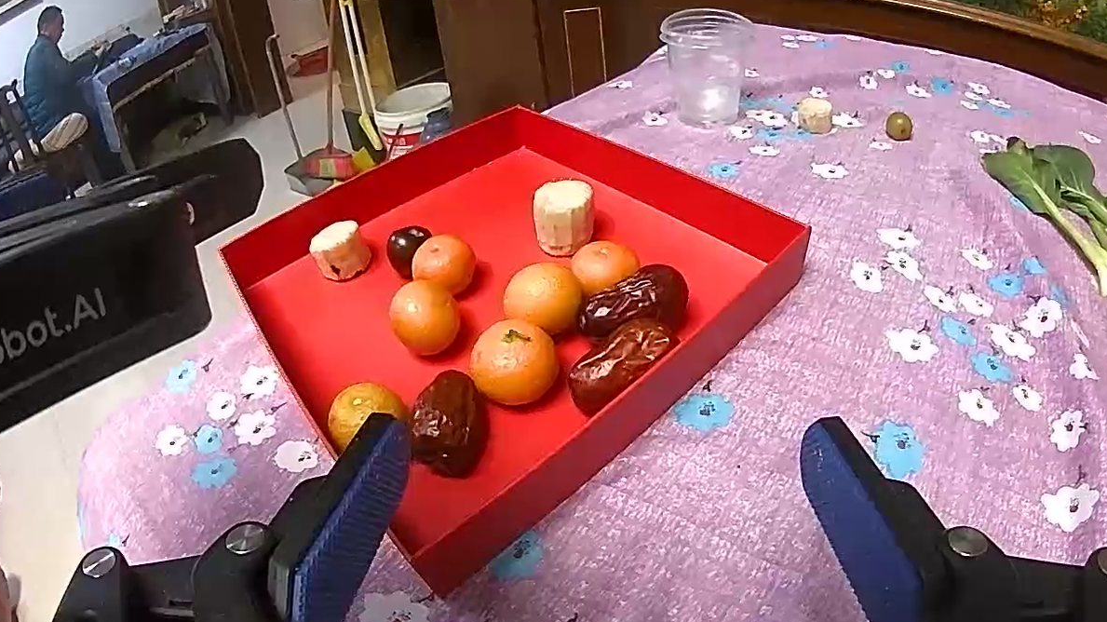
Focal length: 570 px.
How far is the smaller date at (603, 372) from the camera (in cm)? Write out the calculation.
Real size ≈ 4.8 cm
Edges: (571, 399), (663, 323)
Size in the image = √((663 − 571)² + (399 − 323)²) = 119 px
Depth = focal length × real size / size in the image = 570 × 4.8 / 119 = 23.0 cm
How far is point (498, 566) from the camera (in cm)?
17.9
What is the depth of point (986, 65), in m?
0.55
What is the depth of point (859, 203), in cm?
35.3
